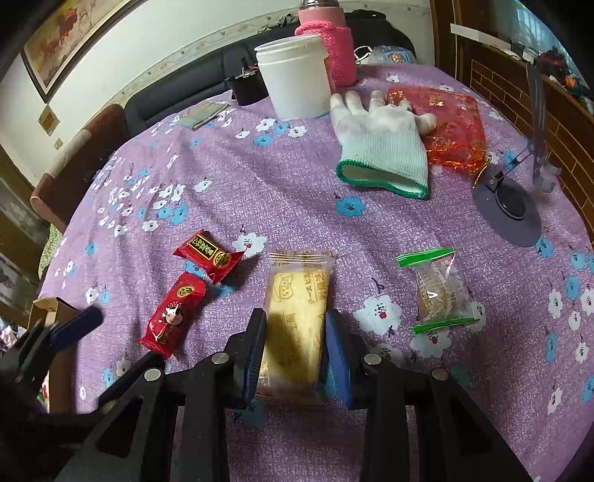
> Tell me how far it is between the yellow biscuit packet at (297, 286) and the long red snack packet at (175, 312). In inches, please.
3.4 in
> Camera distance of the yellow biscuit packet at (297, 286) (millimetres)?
137 mm
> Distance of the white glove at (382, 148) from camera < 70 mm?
no
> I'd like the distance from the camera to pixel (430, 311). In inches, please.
4.0 in
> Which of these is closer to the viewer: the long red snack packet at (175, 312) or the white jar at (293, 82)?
the long red snack packet
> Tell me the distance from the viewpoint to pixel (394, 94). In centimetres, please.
21.9 cm
